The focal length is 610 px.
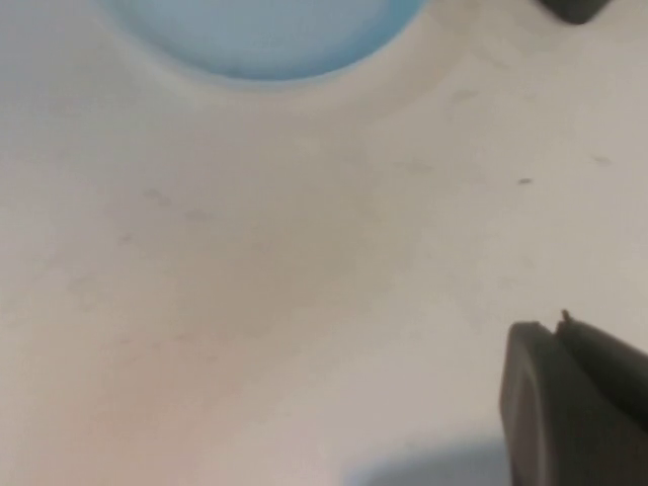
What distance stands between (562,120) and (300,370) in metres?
0.20

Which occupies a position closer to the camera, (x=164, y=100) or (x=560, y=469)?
(x=560, y=469)

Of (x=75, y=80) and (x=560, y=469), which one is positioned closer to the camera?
(x=560, y=469)

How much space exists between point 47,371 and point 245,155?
0.14m

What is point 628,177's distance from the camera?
1.115ft

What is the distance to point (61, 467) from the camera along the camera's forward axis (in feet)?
0.83

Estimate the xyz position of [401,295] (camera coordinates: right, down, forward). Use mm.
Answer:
(42, 22, 300)

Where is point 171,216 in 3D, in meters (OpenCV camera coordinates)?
(-0.071, -0.017, 0.301)

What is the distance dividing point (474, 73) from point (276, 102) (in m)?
0.12

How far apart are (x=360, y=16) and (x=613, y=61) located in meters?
0.15

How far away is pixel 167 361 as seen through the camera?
27.5cm

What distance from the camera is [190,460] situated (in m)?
0.26

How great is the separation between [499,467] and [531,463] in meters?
0.19

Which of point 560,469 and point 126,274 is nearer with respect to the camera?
point 560,469

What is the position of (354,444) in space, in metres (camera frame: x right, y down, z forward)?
(0.017, 0.086, 0.272)

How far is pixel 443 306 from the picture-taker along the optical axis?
301 millimetres

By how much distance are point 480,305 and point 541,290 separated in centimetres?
3.4

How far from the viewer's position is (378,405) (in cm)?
27.9

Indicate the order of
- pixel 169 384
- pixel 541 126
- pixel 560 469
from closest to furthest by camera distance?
1. pixel 560 469
2. pixel 169 384
3. pixel 541 126

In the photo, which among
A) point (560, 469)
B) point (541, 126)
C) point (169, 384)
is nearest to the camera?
point (560, 469)

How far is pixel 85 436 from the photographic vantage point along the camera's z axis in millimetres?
259

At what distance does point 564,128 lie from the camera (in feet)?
1.14

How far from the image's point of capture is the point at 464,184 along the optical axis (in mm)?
327
